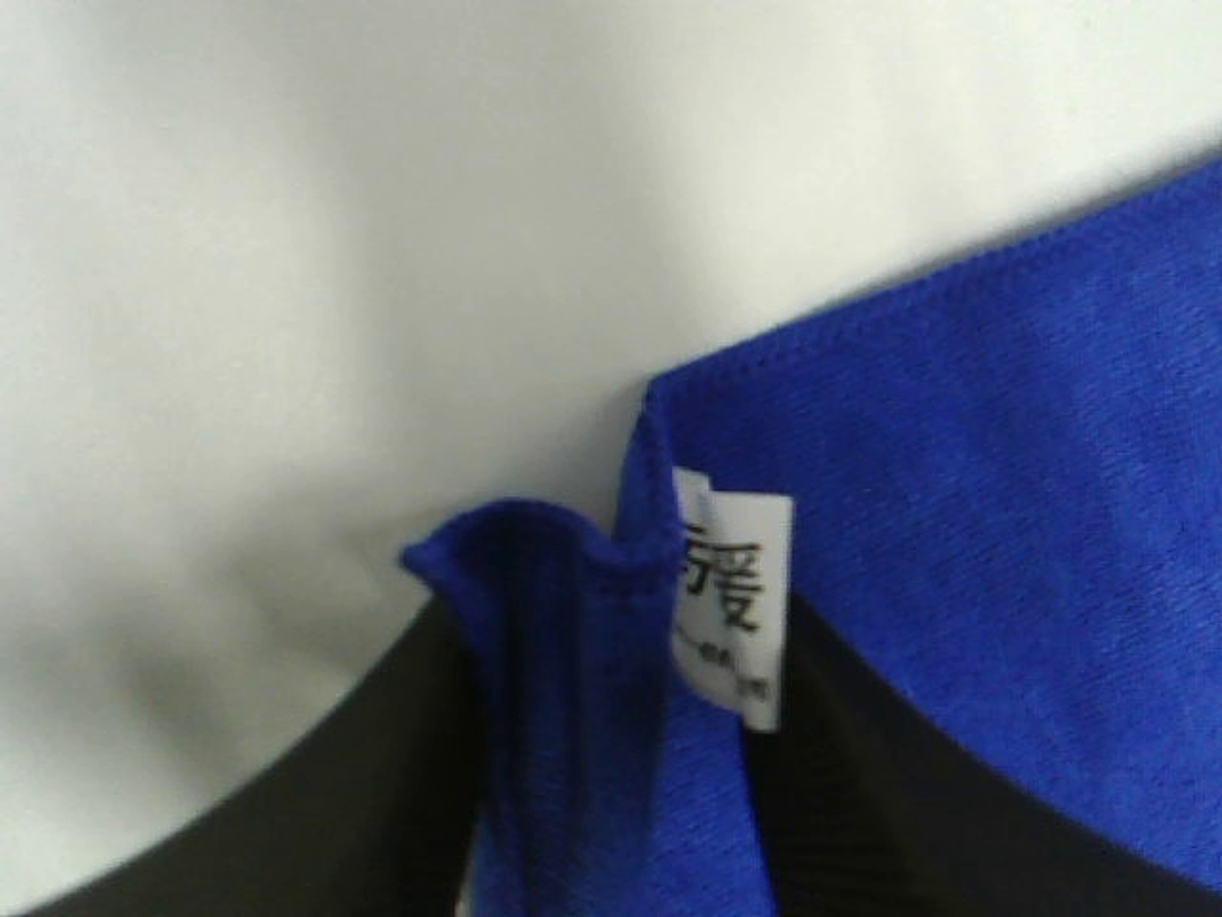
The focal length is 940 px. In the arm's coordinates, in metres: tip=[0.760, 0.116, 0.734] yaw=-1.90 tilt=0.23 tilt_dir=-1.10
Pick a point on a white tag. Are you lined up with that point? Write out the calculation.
White tag: pixel (734, 600)
Going straight down, the gripper lands at: (606, 665)
Error right in the picture ≈ 0.009 m
Error up in the picture ≈ 0.017 m
Picture right, in the arm's axes = (cos(yaw), sin(yaw)) = (cos(-1.90), sin(-1.90)) = (-0.323, -0.946)
Picture up, in the arm's axes = (-sin(yaw), cos(yaw)) = (0.946, -0.323)
Move = error right * picture right + error up * picture up = 0.009 * (-0.323, -0.946) + 0.017 * (0.946, -0.323) = (0.013, -0.014) m
New position = tip + move = (0.760, 0.116) + (0.013, -0.014) = (0.773, 0.102) m
Distance to move = sqrt(0.013^2 + (-0.014)^2) = 0.019 m
Lined up (within 0.02 m)? 0.019 < 0.02, so yes
